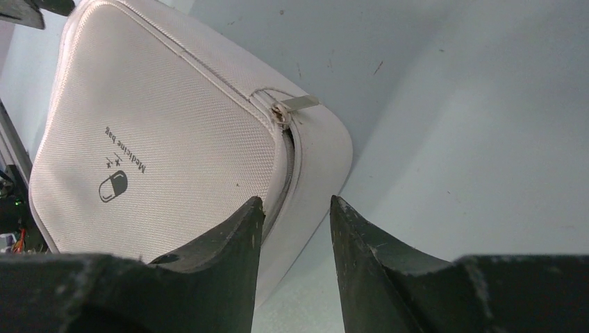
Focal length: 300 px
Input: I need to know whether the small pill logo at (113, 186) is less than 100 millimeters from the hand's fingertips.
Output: No
